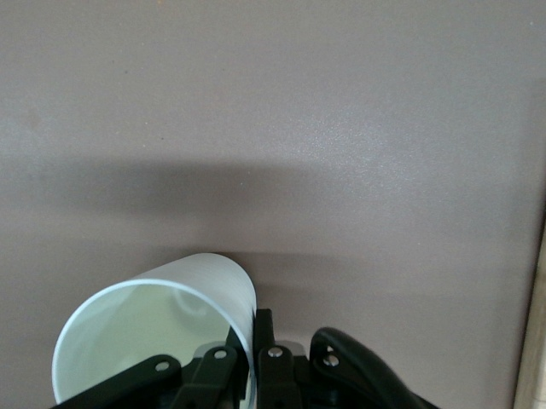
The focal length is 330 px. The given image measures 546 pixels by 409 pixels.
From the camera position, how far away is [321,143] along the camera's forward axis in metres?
0.188

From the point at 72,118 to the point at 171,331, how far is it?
0.138 metres

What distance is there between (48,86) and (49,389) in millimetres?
186

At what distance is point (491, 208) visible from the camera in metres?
0.190

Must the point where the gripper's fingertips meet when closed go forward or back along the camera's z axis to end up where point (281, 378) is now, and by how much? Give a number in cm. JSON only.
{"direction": "back", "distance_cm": 6.4}

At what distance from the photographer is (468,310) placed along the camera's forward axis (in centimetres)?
19.6

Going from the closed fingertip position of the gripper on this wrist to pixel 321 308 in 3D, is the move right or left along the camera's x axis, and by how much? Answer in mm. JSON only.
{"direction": "right", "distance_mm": 39}

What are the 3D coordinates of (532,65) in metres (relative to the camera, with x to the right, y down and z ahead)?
(0.143, -0.078, 0.182)

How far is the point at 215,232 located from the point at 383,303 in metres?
0.109

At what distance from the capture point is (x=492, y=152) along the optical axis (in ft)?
0.613

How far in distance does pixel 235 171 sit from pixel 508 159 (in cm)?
15.7

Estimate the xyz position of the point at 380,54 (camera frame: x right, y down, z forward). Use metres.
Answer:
(0.059, -0.084, 0.183)

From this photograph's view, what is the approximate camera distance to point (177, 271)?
15.4cm

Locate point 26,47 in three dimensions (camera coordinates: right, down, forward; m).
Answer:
(-0.141, -0.090, 0.186)

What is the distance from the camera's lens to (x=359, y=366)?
102mm

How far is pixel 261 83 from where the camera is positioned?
0.186 meters

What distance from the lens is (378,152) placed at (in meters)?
0.188

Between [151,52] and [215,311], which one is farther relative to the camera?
[215,311]

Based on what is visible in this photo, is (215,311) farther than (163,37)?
Yes

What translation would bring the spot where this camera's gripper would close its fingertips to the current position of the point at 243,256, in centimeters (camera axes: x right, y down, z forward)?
(-0.8, -3.0, 3.2)

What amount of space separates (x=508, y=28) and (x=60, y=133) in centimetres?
26.0

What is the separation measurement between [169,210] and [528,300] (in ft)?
0.720

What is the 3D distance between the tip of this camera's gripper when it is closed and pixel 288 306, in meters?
0.039

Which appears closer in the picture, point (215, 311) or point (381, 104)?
point (381, 104)

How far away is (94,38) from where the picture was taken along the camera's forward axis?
185 millimetres
